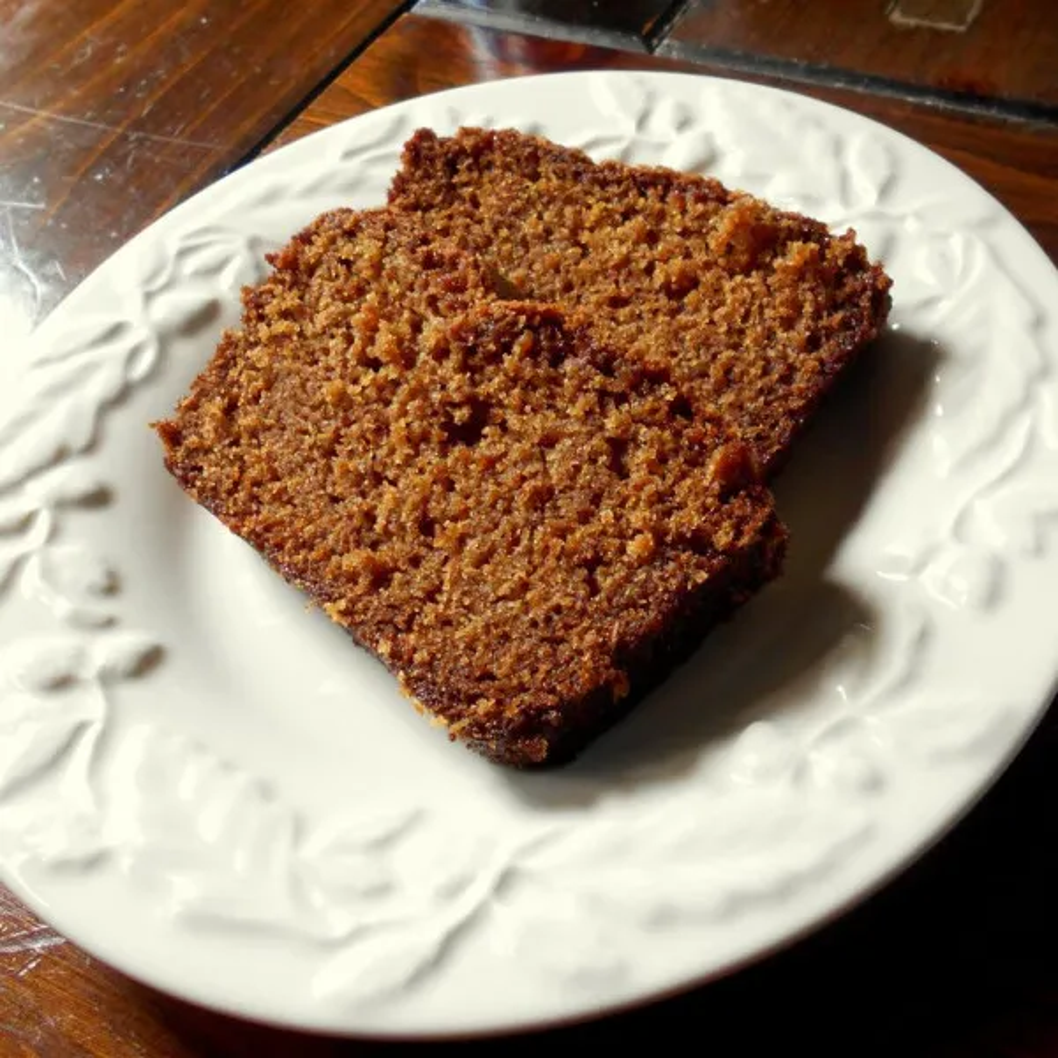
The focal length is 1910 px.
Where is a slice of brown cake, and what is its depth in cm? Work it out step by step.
Position in the image: (469, 484)
Opposite edges: (237, 330), (697, 637)
Size in the image = sqrt((697 - 237)**2 + (637 - 330)**2) = 553 px
Actual size ~ 9.0 cm
Depth = focal length * actual size / size in the image = 1910 * 9.0 / 553 = 31.1 cm
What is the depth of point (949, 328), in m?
0.325
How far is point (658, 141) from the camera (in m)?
0.371
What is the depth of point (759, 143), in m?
0.365
